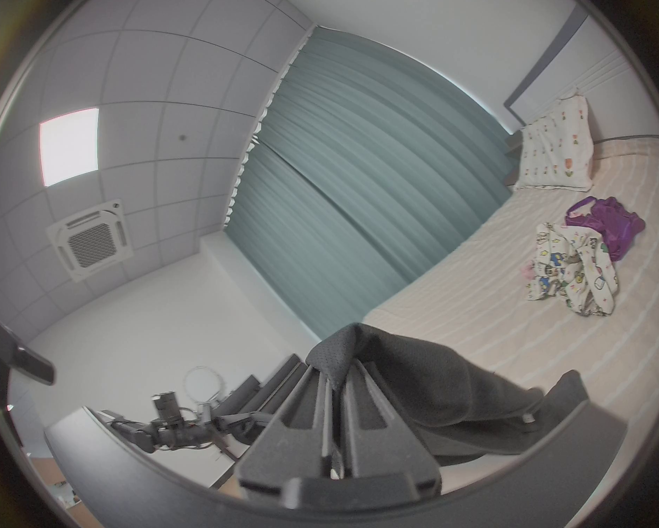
The distance from the camera to the spot at pixel x=308, y=139 comes out to 5.6 ft.
Of the spot at pixel x=193, y=148 and the spot at pixel x=217, y=191, the one sitting further away is the spot at pixel x=217, y=191.
Weighing the spot at pixel x=374, y=110 against the spot at pixel x=225, y=132 for camera distance, the nearer is the spot at pixel x=374, y=110.
Relative to the camera, the spot at pixel x=458, y=313 sits at a depth of 2.0 ft.
The photo places the spot at pixel x=346, y=178 at a depth of 5.5 ft.
